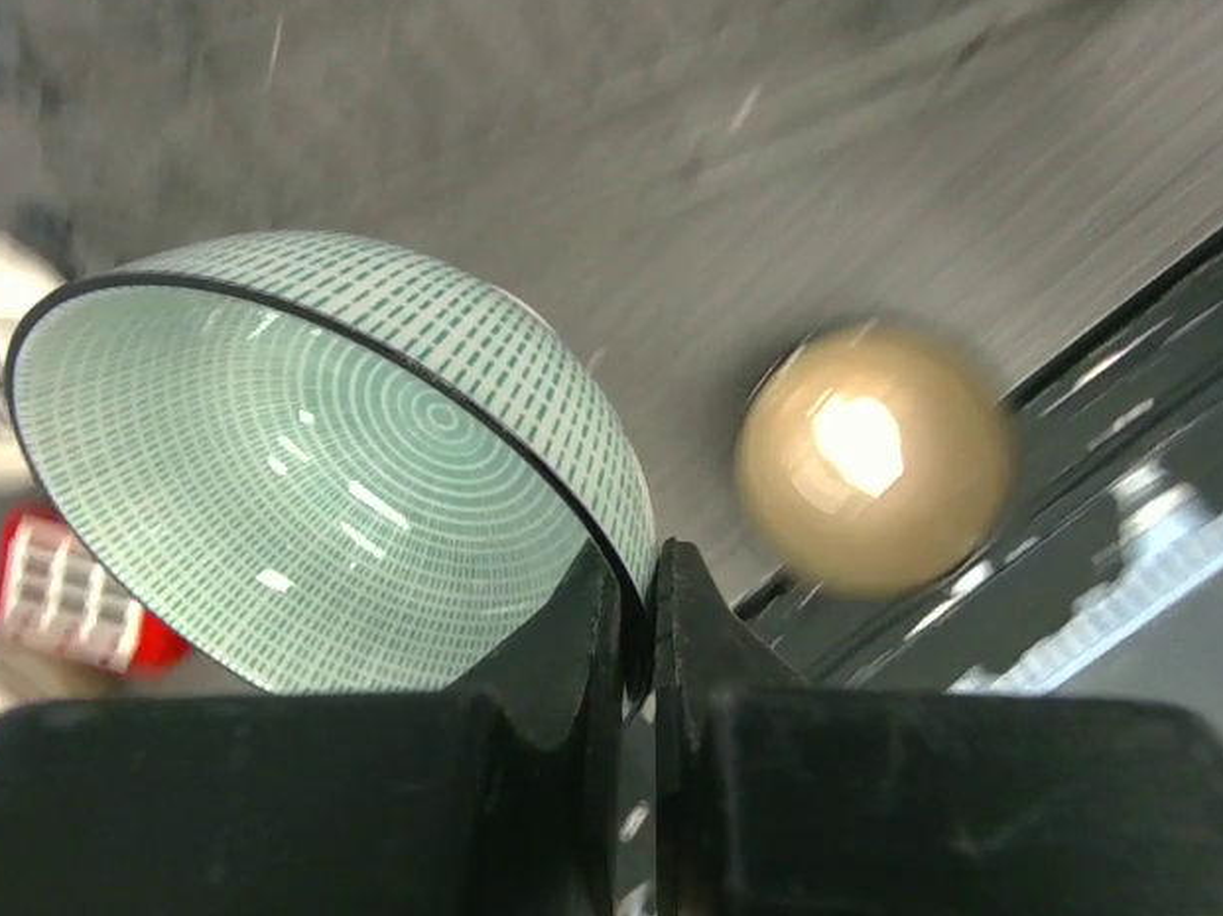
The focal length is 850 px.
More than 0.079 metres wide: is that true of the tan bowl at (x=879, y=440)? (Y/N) Y
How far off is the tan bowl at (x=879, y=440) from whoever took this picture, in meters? Approximately 0.37 metres.
